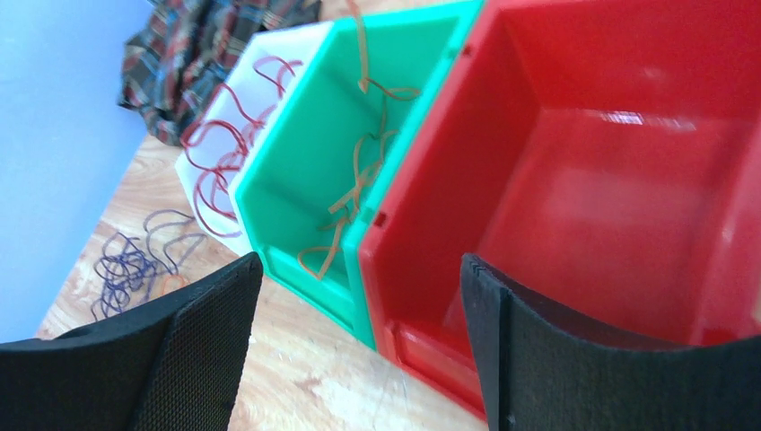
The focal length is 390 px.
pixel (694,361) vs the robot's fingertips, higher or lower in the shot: lower
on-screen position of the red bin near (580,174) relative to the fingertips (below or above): above
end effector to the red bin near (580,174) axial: 2.6 in
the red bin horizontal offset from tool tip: 4.5 in to the right
